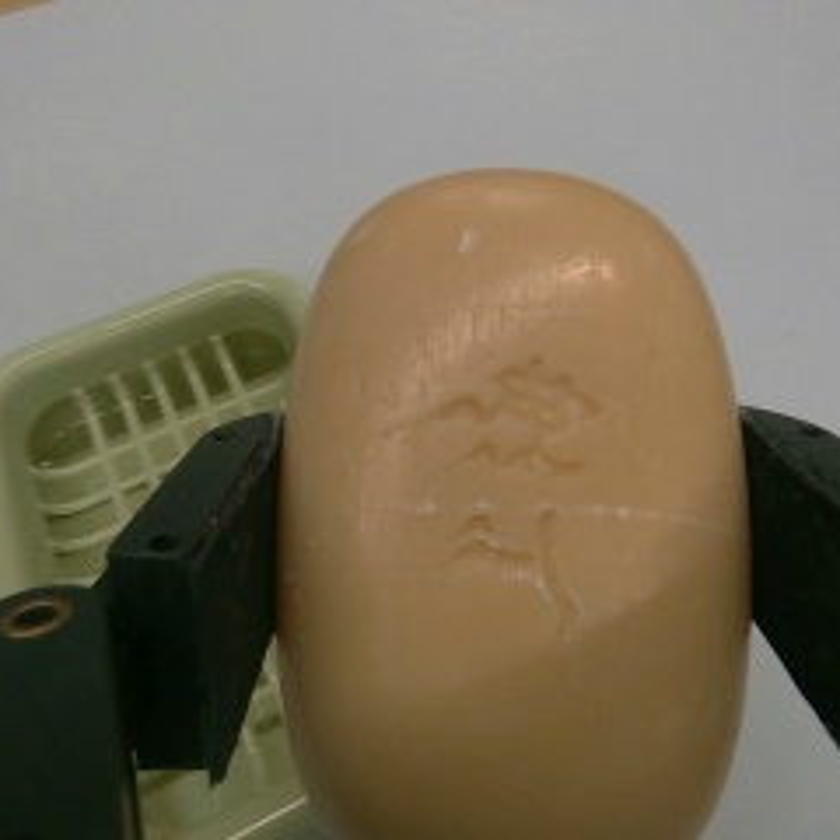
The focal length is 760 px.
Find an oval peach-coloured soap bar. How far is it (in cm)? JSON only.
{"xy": [516, 582], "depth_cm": 7.4}
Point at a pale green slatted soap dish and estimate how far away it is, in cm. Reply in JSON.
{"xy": [89, 411], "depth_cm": 18.2}
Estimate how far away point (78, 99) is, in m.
0.268
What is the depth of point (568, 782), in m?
0.072
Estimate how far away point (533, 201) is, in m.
0.089
